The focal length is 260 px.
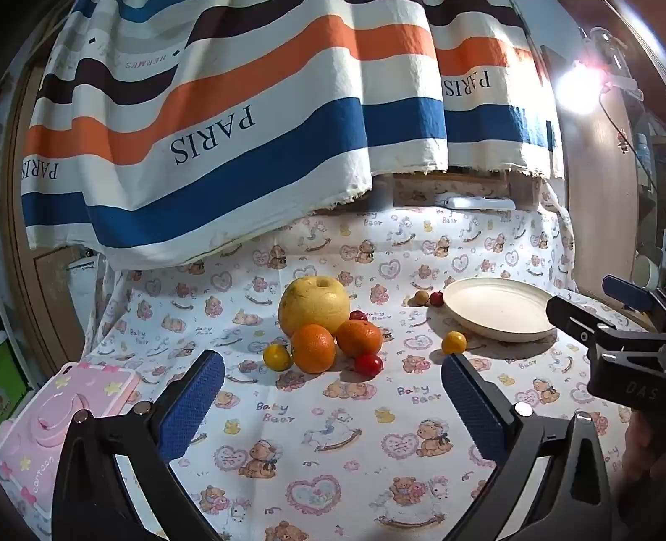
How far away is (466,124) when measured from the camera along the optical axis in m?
0.374

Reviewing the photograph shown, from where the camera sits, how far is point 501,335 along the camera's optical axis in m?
0.242

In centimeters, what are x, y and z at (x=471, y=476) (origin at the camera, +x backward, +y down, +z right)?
(-11.5, 14.0, 9.6)

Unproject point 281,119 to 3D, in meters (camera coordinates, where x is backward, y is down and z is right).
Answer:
(-0.273, -0.184, -0.062)

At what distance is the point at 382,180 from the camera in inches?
14.85

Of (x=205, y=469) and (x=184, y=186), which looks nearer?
(x=205, y=469)

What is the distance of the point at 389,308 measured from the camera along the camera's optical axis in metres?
0.388

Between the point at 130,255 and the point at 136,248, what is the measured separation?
15 mm

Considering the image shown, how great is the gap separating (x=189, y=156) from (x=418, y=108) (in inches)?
12.25

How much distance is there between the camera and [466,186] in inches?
19.89

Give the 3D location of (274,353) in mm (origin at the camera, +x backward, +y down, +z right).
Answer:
(-254, 86, -60)

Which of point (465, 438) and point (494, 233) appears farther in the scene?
point (494, 233)

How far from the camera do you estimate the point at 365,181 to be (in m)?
0.266

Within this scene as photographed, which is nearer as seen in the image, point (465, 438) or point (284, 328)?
point (465, 438)

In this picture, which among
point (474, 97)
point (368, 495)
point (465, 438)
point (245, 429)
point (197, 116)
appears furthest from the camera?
point (474, 97)

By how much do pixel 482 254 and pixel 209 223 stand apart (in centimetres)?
44.1

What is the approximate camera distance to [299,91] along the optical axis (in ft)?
0.831

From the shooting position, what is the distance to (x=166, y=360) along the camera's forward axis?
290 mm

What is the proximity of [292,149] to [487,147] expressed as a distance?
319 mm

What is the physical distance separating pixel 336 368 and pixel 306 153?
0.786ft

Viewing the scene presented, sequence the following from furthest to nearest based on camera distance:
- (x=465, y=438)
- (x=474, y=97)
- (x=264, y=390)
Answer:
(x=474, y=97)
(x=264, y=390)
(x=465, y=438)

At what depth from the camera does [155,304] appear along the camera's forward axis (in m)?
0.356

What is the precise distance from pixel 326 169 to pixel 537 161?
1.213 feet
